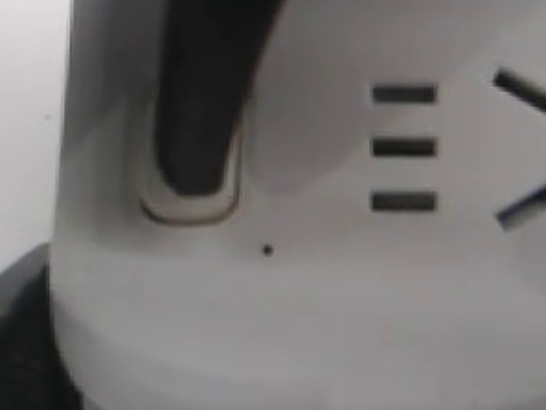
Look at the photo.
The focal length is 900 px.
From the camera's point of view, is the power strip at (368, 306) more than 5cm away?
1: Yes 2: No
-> 1
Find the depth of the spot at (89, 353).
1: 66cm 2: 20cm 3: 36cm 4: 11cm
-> 4
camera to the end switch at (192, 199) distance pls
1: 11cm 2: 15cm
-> 1
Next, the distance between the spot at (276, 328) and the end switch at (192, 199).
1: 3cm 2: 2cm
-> 2
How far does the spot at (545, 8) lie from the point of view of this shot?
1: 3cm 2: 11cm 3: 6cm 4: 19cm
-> 2
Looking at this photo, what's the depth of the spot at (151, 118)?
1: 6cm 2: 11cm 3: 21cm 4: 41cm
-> 2
